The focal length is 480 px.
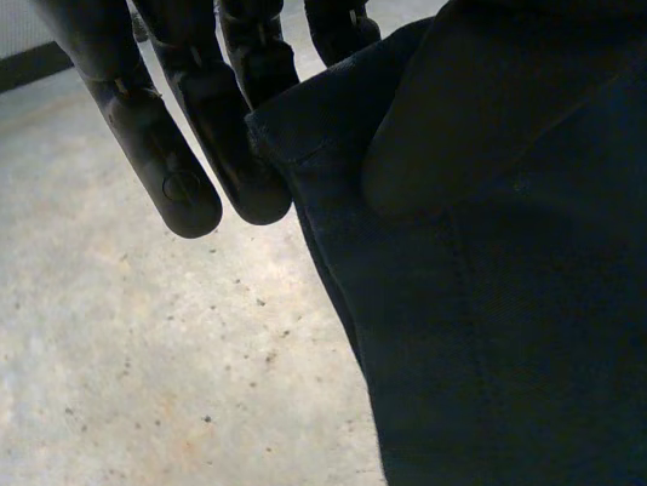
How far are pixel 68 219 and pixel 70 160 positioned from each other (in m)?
0.178

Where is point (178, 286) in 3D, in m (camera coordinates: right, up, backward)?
(-0.218, -0.065, -0.716)

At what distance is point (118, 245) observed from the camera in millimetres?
784

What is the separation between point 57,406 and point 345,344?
0.382 m

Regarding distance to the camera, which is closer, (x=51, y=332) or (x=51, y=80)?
(x=51, y=332)

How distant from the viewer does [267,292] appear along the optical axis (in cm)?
68.9

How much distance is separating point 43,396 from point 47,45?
100.0cm

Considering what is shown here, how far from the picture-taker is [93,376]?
636 millimetres

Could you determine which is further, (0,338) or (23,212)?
(23,212)

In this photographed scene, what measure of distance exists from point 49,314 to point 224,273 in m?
0.270

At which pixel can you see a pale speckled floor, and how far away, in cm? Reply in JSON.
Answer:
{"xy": [113, 360], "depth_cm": 64.8}

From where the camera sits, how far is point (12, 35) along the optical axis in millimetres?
1151

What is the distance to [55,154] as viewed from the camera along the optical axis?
3.177 ft

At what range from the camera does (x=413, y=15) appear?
1.175 metres

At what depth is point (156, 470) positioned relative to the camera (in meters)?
0.550

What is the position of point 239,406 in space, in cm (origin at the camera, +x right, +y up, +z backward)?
(-10.4, -20.1, -58.8)

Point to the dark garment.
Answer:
(536,360)

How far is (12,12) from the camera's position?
112.4 centimetres

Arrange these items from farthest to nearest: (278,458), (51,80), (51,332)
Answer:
1. (51,80)
2. (51,332)
3. (278,458)
